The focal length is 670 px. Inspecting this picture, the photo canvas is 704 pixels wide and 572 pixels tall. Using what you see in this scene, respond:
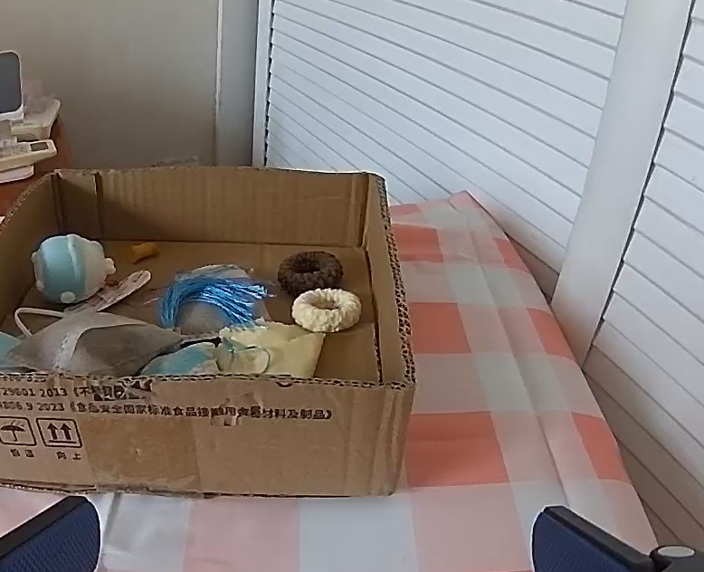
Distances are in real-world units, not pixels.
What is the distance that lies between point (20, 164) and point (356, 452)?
0.649 meters

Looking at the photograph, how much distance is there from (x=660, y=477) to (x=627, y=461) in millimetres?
34

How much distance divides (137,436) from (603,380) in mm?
348

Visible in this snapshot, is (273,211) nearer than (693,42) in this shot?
No

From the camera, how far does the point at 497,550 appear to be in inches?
12.19

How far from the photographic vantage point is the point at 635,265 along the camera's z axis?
442 mm

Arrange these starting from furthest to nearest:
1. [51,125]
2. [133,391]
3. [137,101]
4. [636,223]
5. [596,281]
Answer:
[137,101] > [51,125] > [596,281] > [636,223] > [133,391]

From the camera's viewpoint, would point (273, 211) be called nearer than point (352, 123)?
Yes

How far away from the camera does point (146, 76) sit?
1.048m

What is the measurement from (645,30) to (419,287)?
24.8 centimetres

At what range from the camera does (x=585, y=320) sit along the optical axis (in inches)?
19.32

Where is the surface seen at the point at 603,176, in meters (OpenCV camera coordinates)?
(0.176, -0.079, 0.450)

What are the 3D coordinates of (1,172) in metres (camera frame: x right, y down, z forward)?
(-0.427, -0.148, 0.745)

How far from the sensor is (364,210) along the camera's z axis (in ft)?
1.697

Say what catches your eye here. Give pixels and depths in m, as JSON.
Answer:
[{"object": "cardboard box", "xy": [179, 432], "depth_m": 0.295}, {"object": "brown scrunchie", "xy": [311, 271], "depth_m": 0.478}, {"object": "blue round plush toy", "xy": [69, 265], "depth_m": 0.408}, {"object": "pale yellow pouch", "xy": [277, 351], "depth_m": 0.379}, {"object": "checked tablecloth", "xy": [485, 383], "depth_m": 0.416}, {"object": "grey face mask", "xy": [96, 341], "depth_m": 0.340}]

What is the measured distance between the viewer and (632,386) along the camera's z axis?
460 mm

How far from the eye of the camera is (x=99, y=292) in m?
0.439

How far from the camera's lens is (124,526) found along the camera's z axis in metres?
0.305
